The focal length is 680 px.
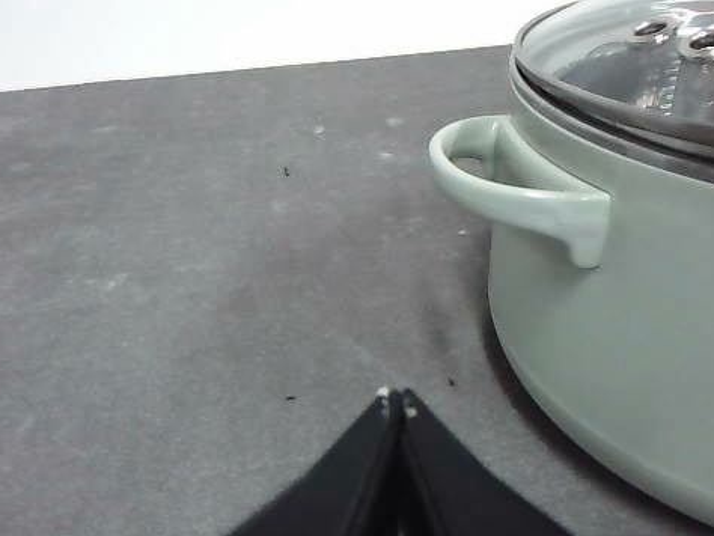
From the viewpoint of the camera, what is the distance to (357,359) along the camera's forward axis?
1.071ft

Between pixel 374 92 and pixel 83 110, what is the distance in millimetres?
273

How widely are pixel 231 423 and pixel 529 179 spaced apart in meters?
0.166

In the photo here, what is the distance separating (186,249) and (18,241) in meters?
0.113

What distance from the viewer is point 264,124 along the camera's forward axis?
60.1cm

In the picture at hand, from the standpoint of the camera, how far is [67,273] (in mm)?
414

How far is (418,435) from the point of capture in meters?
0.107

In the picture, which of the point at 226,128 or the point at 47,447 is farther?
the point at 226,128

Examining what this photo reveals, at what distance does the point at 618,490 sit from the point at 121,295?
275 mm

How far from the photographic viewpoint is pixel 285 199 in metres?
0.476

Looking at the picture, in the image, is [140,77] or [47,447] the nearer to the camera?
[47,447]

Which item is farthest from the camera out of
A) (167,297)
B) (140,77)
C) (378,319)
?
(140,77)

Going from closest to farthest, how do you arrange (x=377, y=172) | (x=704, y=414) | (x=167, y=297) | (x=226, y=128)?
(x=704, y=414)
(x=167, y=297)
(x=377, y=172)
(x=226, y=128)

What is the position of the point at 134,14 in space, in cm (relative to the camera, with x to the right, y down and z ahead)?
(-22.2, -25.4, 70.6)

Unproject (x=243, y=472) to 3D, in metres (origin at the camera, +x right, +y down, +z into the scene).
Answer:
(-0.045, 0.081, 0.274)

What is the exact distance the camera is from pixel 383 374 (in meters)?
0.317

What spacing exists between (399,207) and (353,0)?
0.359 m

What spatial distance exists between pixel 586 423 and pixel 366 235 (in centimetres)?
22.0

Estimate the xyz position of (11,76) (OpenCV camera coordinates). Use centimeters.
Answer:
(-34.9, -19.5, 72.1)

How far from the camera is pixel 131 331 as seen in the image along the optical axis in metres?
0.359

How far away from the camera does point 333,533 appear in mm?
80

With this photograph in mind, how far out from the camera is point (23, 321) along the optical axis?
0.374m

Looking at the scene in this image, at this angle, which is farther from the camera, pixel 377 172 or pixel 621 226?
pixel 377 172
